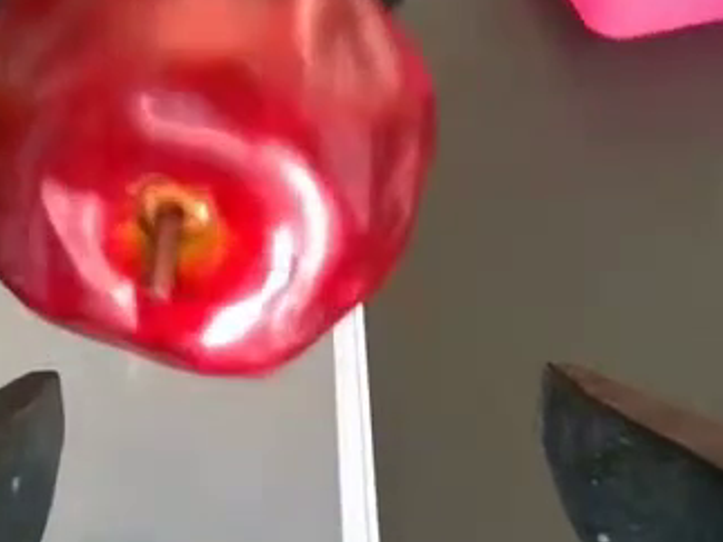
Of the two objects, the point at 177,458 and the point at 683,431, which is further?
the point at 177,458

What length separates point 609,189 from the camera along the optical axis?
356 mm

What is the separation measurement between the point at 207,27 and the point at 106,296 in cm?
3.9

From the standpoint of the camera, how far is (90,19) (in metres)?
0.092

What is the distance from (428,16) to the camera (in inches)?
16.05

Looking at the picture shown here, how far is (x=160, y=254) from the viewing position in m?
0.095

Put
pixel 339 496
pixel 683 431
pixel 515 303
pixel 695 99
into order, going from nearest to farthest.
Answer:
pixel 683 431 < pixel 339 496 < pixel 515 303 < pixel 695 99

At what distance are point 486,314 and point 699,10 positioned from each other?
19.3cm

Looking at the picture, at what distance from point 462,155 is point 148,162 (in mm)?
283

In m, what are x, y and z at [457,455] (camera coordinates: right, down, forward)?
(0.036, 0.072, 0.293)

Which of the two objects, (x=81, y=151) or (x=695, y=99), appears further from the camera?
(x=695, y=99)

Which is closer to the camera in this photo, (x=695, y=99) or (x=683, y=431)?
(x=683, y=431)

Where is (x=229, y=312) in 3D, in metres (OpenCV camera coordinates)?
(-0.019, 0.006, 0.100)

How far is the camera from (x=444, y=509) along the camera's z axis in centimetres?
28.3

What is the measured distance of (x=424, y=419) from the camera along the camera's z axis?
0.299 m

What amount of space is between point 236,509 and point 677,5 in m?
0.311

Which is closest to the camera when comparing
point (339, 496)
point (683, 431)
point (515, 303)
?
point (683, 431)

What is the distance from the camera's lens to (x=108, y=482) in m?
0.279

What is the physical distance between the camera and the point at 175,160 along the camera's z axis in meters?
0.092

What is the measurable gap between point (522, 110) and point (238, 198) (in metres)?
0.305

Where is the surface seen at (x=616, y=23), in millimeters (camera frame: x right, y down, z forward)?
(123, -122, 389)

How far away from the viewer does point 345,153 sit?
99 millimetres

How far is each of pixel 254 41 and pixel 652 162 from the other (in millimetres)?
308
